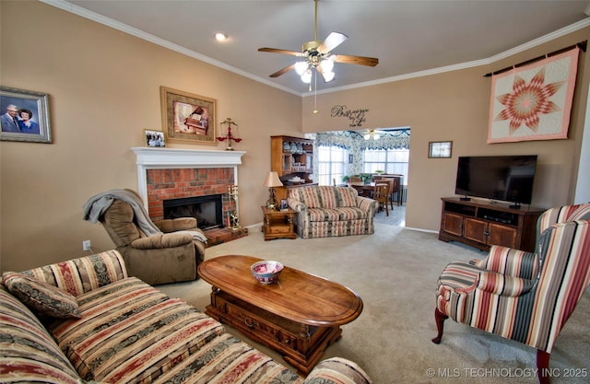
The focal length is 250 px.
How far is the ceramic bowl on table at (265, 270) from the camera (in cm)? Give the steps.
Opposite edges: (250, 267), (284, 267)
True size ≈ 24.8 cm
Size in pixels = 284 - 250 = 34 px
Distance from the camera = focal length * true size / size in pixels = 250 * 24.8 / 34 = 182.4 cm
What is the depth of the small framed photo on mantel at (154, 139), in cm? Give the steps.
Opposite edges: (145, 138), (164, 138)
True size ≈ 26.8 cm
Size in pixels = 164 - 145 = 19 px
Distance from the camera = focal length * true size / size in pixels = 250 * 26.8 / 19 = 352.6 cm
